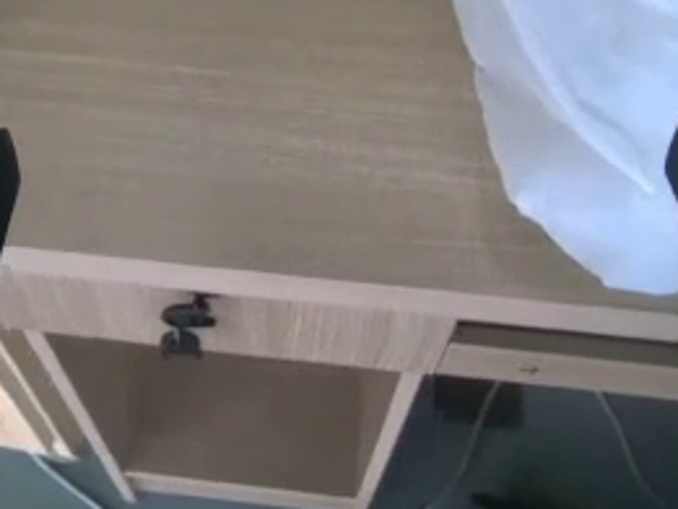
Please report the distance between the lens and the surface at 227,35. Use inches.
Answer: 20.1
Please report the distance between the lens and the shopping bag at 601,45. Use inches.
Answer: 16.2
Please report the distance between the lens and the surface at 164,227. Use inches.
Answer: 17.4
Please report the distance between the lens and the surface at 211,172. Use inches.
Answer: 18.1
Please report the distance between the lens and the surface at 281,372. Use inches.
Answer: 40.6
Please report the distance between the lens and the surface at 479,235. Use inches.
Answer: 18.0
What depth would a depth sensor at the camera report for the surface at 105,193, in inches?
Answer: 17.6
